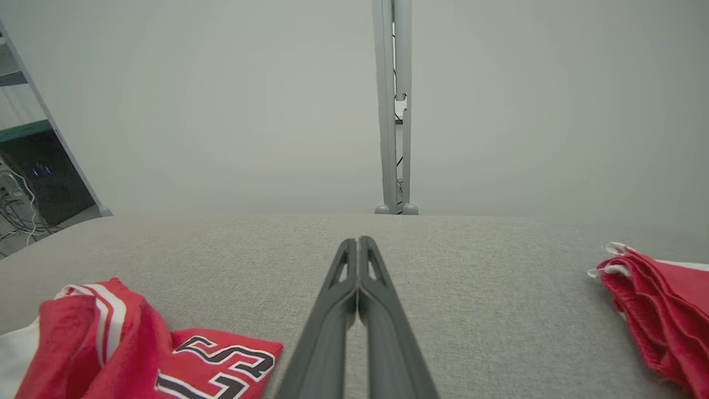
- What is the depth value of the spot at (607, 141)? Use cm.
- 53.7 cm
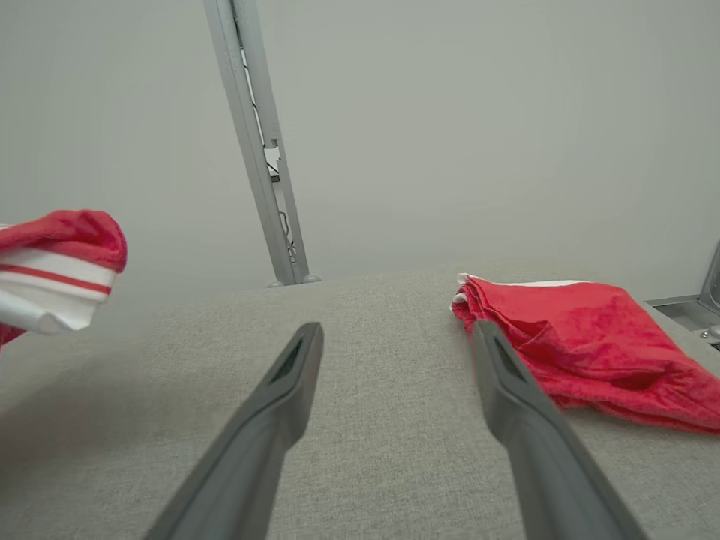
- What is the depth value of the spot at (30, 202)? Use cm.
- 67.6 cm
